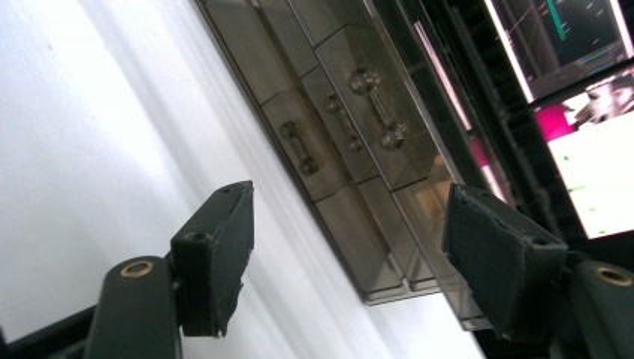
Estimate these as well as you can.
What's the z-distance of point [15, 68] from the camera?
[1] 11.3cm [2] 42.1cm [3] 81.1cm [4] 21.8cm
1
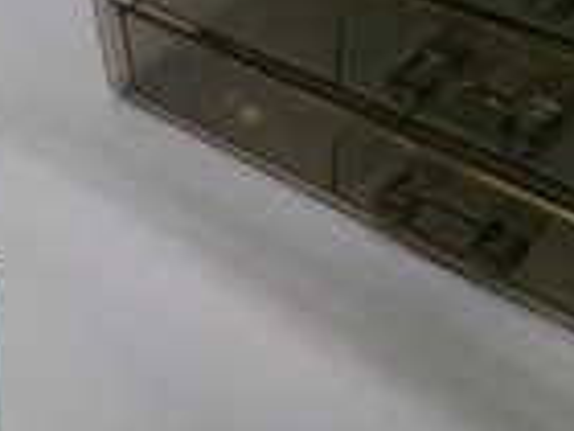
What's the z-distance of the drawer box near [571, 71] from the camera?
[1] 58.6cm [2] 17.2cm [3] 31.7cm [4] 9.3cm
2
